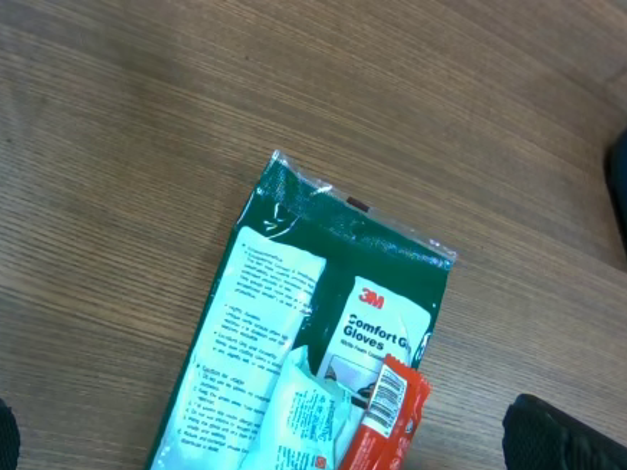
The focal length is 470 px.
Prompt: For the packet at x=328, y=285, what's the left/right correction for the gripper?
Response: 1.5 in to the right.

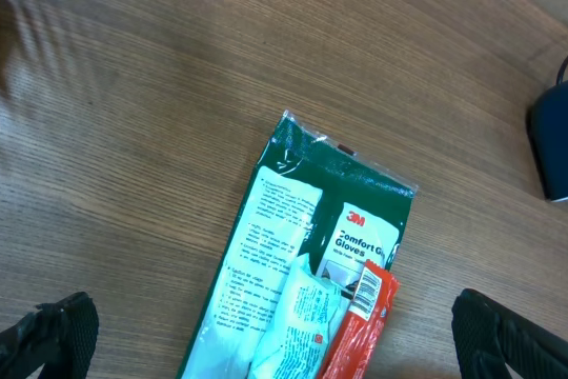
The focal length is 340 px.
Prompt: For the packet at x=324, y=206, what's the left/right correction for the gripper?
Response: 1.5 in to the right.

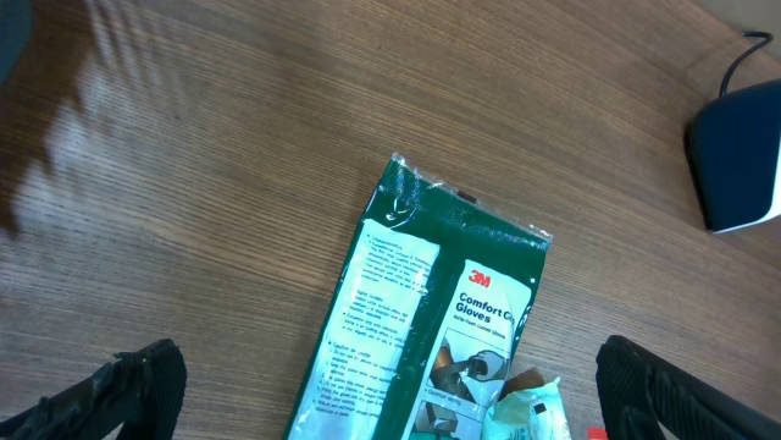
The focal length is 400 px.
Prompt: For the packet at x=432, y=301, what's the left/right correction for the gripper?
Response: 1.0 in to the right.

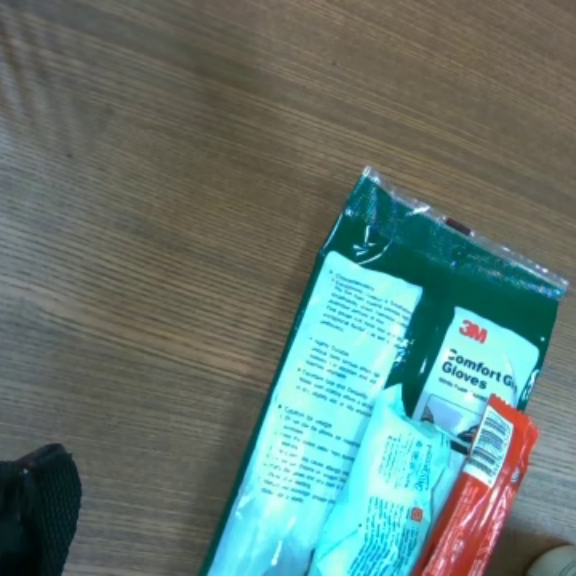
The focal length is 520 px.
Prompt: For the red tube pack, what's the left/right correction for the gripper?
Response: 2.0 in to the right.

